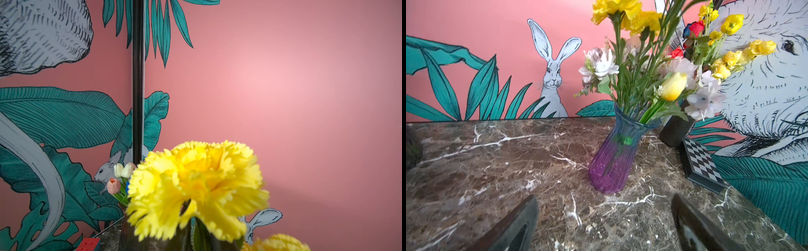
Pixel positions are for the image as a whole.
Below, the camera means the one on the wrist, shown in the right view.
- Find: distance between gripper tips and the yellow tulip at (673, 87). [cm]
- 19.3cm
